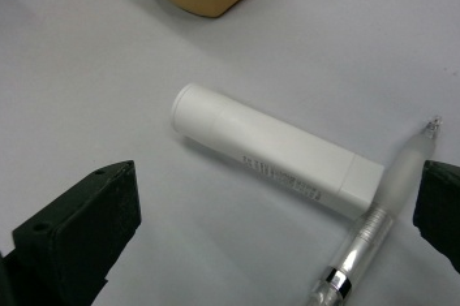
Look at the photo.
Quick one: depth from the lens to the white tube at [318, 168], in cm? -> 10.4 centimeters
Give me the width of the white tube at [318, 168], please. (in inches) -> 0.9 inches
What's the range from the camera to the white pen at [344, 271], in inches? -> 3.8 inches
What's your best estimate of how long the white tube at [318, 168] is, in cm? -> 8.5 centimeters
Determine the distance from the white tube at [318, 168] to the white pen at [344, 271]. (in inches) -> 1.4 inches
